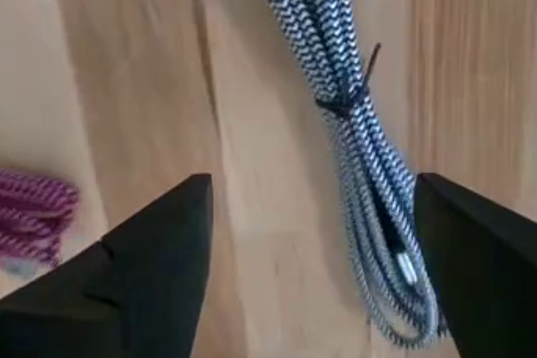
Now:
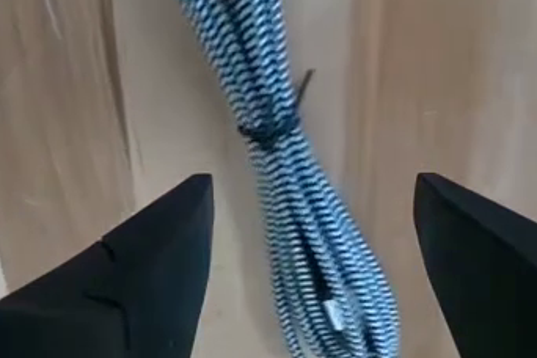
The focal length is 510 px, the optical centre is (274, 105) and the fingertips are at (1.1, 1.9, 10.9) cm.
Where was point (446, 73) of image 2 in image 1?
[496, 41]
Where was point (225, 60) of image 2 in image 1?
[303, 42]
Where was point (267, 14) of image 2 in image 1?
[339, 0]
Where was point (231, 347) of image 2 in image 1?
[311, 305]
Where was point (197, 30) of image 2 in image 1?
[279, 18]
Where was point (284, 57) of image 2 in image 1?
[355, 35]
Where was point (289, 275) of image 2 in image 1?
[364, 233]
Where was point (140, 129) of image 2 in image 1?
[228, 108]
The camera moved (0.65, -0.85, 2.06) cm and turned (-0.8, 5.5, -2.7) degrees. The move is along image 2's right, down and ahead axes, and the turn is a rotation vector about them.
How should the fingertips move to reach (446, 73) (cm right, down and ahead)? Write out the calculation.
Match in image 1: (496, 41)
Lens distortion: small
Without the rotation = (496, 41) rotated by (0.8, -5.5, 2.7) degrees = (443, 45)
Parallax in y = 45 - 73 = -28 px
Pixels from centre = 45 - 105 = -60 px
Depth = (focal length × move down - pixels from centre × move ahead) / parallax = (510 × (-0.85) - (-60) × 2.06) / (-28) = (-433.5 - (-123.6)) / (-28) = -309.9 / (-28) = 11.1 cm
Right of the camera = (x - centre x) × depth / focal length = (446 - 274) × 11.1 / 510 = 3.7 cm
Down from the camera = (y - centre y) × depth / focal length = (73 - 105) × 11.1 / 510 = -0.7 cm
Offset = (right, down, depth) - fingertips = (3.7, -0.7, 11.1) - (1.1, 1.9, 10.9) = (2.6, -2.6, 0.2) cm
If I closed now, would that point be between the fingertips? no
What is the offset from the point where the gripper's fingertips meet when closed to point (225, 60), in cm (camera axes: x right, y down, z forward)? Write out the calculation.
Match in image 1: (303, 42)
Lens distortion: small
Without the rotation = (303, 42) rotated by (0.8, -5.5, 2.7) degrees = (257, 35)
Parallax in x = 257 - 225 = 32 px
Pixels from centre = 257 - 274 = -17 px
Depth = (focal length × move right - pixels from centre × move ahead) / parallax = (510 × 0.65 - (-17) × 2.06) / 32 = (331.5 - (-35.02)) / 32 = 366.52 / 32 = 11.5 cm
Right of the camera = (x - centre x) × depth / focal length = (225 - 274) × 11.5 / 510 = -1.1 cm
Down from the camera = (y - centre y) × depth / focal length = (60 - 105) × 11.5 / 510 = -1.0 cm
Offset = (right, down, depth) - fingertips = (-1.1, -1.0, 11.5) - (1.1, 1.9, 10.9) = (-2.2, -2.9, 0.6) cm
If I closed now, would that point be between the fingertips? no
